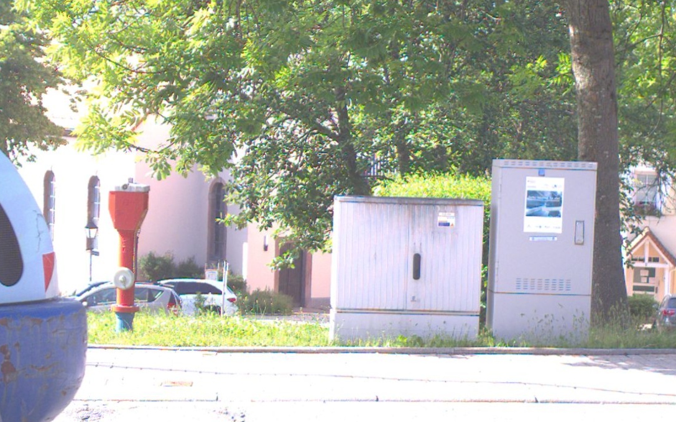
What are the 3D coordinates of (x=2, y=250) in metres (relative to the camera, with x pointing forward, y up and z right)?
(6.41, -0.12, -1.01)

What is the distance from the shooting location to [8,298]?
21.1ft

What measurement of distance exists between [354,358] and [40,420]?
9223 millimetres

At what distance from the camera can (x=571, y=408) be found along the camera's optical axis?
13.5 meters

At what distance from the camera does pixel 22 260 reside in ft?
21.0

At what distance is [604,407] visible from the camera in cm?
1344

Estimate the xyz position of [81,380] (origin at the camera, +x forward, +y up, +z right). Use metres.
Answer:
(6.48, -0.51, -0.78)

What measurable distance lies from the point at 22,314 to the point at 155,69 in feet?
34.4

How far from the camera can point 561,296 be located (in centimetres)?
1623

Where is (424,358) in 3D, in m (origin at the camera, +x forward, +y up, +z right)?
(15.47, -1.06, 0.63)

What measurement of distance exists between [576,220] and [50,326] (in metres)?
10.2

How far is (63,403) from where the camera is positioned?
645cm

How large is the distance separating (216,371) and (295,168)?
48.4 ft

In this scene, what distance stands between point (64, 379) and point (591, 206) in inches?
400

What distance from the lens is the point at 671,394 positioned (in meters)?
14.0

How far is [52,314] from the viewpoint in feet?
21.6

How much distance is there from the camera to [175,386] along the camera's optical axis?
13891 mm
